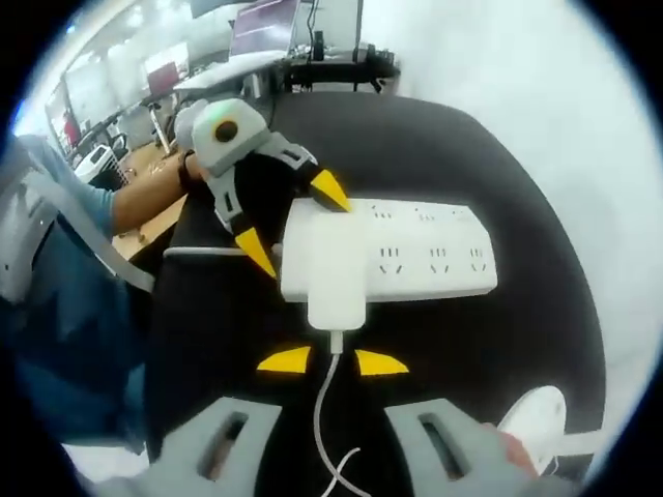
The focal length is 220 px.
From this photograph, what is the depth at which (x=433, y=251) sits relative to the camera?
0.571 ft

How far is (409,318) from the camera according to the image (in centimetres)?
17.4

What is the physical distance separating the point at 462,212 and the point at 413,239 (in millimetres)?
81

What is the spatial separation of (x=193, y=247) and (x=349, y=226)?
0.159 metres

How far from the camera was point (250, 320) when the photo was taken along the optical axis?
172 mm

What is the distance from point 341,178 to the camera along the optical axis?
0.270 m

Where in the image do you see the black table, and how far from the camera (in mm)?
[488, 155], 352 mm

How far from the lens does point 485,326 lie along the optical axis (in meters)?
0.167

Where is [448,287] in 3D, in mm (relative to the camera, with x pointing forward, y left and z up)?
(163, -95, -30)

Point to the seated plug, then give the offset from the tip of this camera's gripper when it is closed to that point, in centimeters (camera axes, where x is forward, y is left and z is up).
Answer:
[337, 285], offset (3.0, 0.9, 3.0)

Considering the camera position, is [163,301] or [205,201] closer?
[163,301]

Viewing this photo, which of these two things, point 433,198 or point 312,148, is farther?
point 312,148

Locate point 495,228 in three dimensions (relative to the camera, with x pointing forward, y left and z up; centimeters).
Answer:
(23.6, -21.9, 3.1)

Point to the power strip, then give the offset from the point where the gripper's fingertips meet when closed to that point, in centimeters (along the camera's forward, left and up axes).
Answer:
(436, 254), offset (4.5, -7.7, 5.3)

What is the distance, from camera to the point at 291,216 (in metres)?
0.191

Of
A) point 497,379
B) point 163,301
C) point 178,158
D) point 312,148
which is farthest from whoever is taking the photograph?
point 312,148

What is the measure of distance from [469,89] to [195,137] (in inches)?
31.06

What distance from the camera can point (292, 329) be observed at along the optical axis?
0.170m

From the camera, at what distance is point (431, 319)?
0.173 m

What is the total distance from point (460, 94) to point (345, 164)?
0.654 meters
